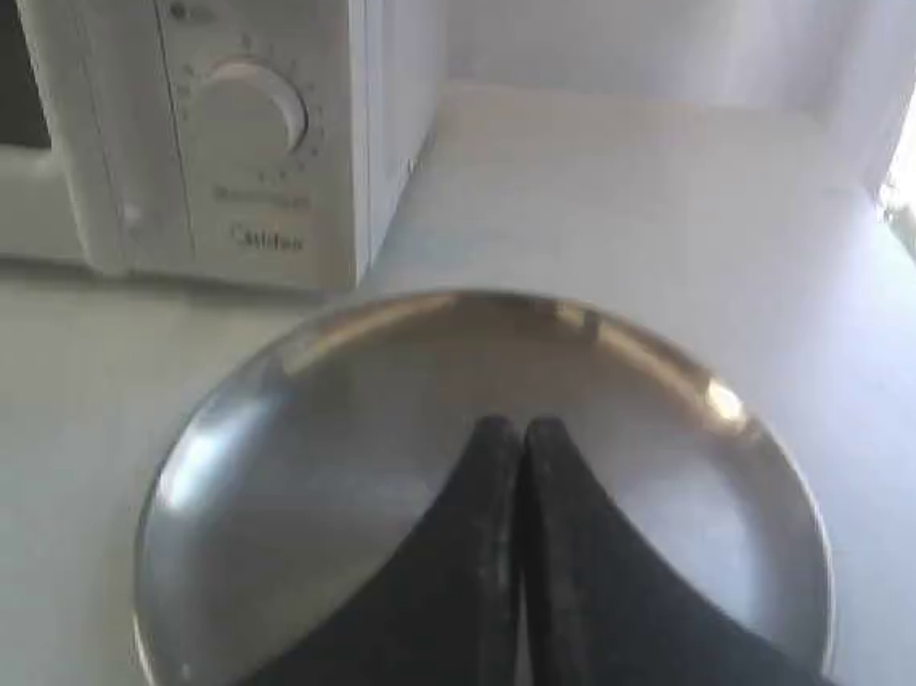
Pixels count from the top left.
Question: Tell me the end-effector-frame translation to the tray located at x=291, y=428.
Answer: 9.2 cm left; 11.2 cm down; 19.6 cm forward

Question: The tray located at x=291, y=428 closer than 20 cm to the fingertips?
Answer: no

